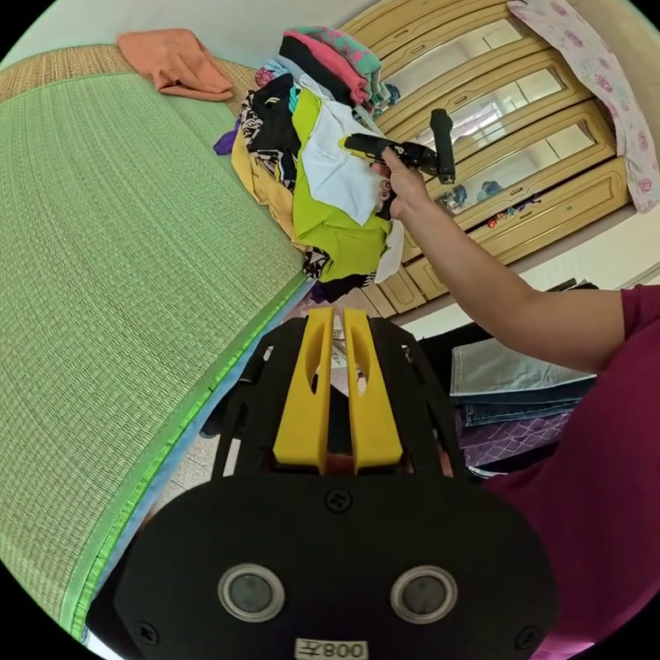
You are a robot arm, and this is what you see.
- The surface at <518, 250> vs the surface at <329, 112>: is the first one nearer the camera? Write 1 for yes and 0 for no.
- 0
- Are the camera and the surface at <317, 272> separated by more than 64 centimeters? Write 1 for yes and 0 for no.
- 0
- Give me the range from the camera to the surface at <505, 403>.
- 59.4 centimeters
